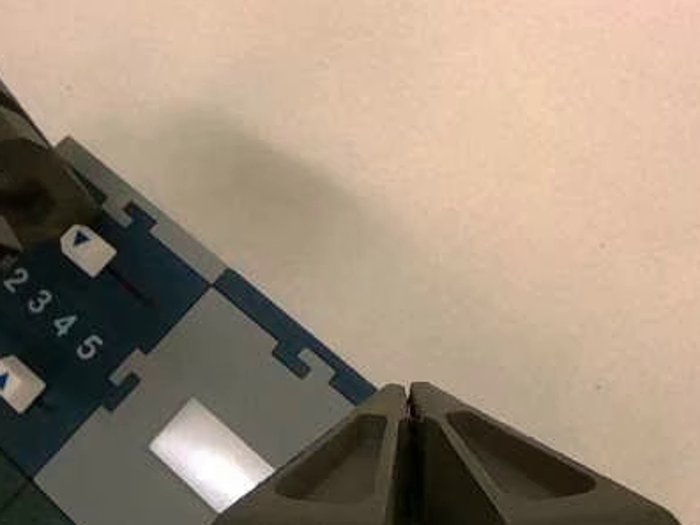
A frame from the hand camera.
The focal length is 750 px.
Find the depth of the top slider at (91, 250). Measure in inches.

12.2 in

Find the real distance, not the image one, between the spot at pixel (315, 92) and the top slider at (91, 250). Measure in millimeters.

177 mm

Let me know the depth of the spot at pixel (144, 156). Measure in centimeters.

42.7 cm

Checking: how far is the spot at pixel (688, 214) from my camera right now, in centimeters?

39.1 cm

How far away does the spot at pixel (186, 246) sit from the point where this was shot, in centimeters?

31.0 cm

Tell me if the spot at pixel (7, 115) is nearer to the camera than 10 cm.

no

